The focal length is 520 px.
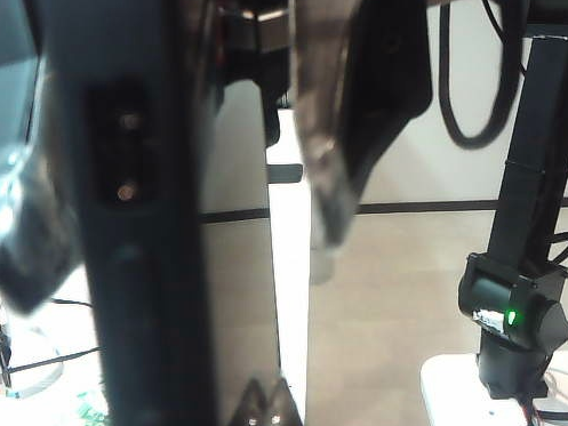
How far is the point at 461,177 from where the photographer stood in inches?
93.01

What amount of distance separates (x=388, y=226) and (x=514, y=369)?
1.885 metres

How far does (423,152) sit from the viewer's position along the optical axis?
2.322 metres

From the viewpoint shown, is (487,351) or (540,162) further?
(487,351)

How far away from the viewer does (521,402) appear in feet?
1.590

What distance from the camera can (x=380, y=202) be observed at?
245.1 cm

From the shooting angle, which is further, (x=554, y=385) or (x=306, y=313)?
(x=306, y=313)

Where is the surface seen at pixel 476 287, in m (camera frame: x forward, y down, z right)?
(0.453, 0.065, 0.168)

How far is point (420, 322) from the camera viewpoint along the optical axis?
1.742 metres

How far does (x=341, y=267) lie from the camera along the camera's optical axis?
6.762ft

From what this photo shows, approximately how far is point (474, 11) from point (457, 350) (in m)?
1.318

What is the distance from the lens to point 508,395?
1.622 ft

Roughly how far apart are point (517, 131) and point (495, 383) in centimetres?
24.2

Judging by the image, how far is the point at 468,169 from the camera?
7.685ft

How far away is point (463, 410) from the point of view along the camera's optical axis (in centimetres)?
49.1

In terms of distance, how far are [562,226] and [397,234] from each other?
0.738 metres

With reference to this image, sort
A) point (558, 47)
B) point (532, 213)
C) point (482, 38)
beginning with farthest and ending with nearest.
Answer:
point (482, 38) > point (532, 213) > point (558, 47)

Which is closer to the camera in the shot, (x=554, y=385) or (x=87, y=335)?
(x=554, y=385)

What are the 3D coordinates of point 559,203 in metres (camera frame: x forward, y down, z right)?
(0.419, -0.008, 0.225)

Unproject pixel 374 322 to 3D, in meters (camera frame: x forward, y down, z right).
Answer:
(1.748, 0.367, 0.303)

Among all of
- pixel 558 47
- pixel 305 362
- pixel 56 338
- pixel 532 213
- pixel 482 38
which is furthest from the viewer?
pixel 482 38

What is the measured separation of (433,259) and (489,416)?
165.3cm

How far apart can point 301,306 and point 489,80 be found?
1.856 m
